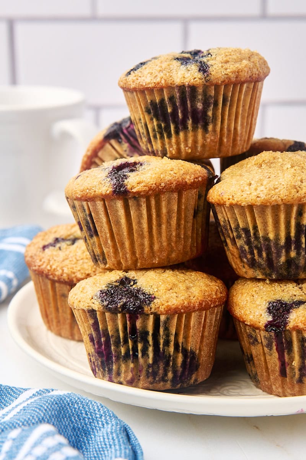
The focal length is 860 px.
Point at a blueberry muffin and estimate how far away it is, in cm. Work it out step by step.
Location: (149, 326)
Opposite edges: (76, 319), (217, 330)
Span in the image = √((217 − 76)² + (330 − 319)²) = 141 px
Physical span ≈ 6.1 cm
Distance from the camera = focal length × physical span ÷ span in the image = 860 × 6.1 ÷ 141 = 37.2 cm
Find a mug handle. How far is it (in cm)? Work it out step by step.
Location: (84, 140)
Opposite edges: (54, 214), (78, 118)
Span in the image = √((78 − 54)² + (214 − 118)²) = 99 px
Physical span ≈ 6.4 cm
Distance from the camera = focal length × physical span ÷ span in the image = 860 × 6.4 ÷ 99 = 55.6 cm
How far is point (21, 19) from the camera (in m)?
0.770
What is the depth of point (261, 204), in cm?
36.0
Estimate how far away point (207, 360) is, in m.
0.381
